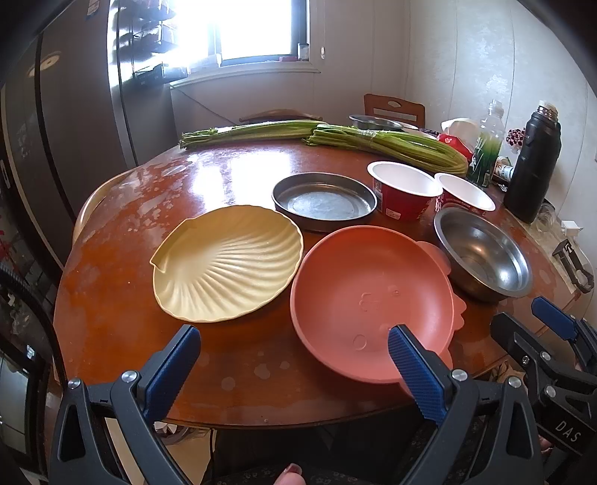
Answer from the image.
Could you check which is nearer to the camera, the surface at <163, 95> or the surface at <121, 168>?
The surface at <121, 168>

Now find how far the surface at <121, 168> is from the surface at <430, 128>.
1621 mm

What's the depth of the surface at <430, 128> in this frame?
1040 mm

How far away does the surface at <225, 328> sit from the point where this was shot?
173 mm

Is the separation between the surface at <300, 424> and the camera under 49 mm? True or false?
False

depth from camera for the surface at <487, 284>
149 mm

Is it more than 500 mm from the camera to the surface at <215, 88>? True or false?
True

